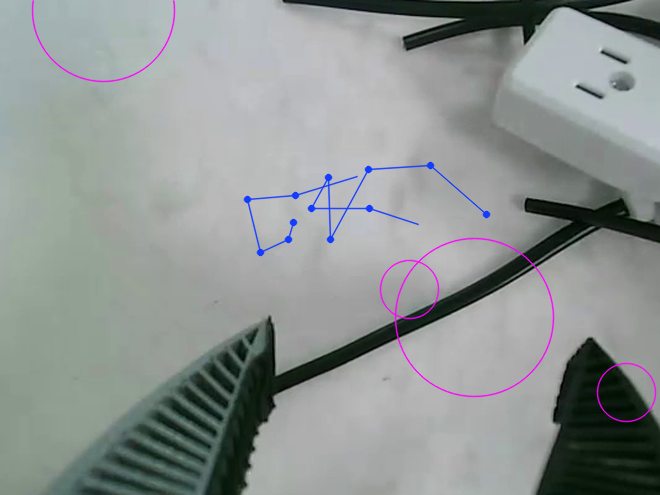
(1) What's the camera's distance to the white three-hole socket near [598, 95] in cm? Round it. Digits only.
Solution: 14
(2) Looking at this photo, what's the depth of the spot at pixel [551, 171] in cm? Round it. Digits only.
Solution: 17
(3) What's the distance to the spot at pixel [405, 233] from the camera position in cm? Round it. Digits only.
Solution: 17
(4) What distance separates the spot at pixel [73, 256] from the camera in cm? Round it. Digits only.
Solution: 18
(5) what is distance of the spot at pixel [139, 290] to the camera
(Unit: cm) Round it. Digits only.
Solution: 18
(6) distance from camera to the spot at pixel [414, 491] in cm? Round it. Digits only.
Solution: 16
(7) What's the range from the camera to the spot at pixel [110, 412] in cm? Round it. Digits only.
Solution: 17
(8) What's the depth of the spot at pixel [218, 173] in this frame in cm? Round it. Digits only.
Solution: 18
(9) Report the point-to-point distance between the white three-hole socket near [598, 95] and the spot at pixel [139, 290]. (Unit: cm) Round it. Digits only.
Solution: 14
